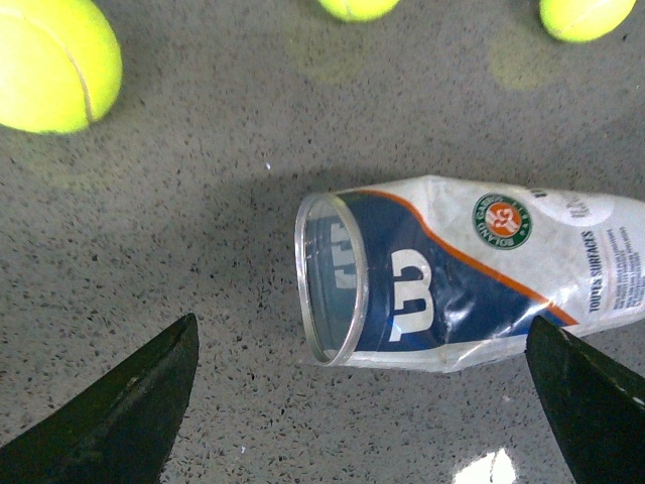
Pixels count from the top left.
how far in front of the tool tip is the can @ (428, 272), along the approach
Looks like 65 mm.

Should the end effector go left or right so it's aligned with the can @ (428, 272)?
Easy: right.

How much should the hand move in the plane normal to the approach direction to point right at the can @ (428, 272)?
Go 36 mm to the right and 25 mm down.

